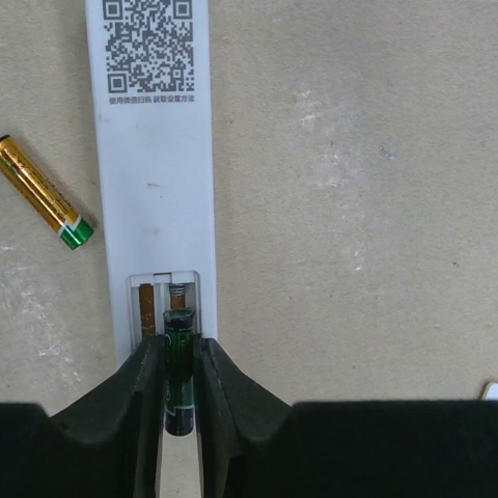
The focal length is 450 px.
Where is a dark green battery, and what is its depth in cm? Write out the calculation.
Location: (178, 319)
Edge pixels: (178, 308), (178, 435)
Apparent size = 435 - 308 = 127 px
Actual size ≈ 4.3 cm
Distance from the camera = focal length * actual size / apparent size = 450 * 4.3 / 127 = 15.2 cm
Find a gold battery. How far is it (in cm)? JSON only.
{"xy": [4, 153], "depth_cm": 14.2}
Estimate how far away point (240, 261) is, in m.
0.17
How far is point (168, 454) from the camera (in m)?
0.19
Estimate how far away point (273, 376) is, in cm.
18.4
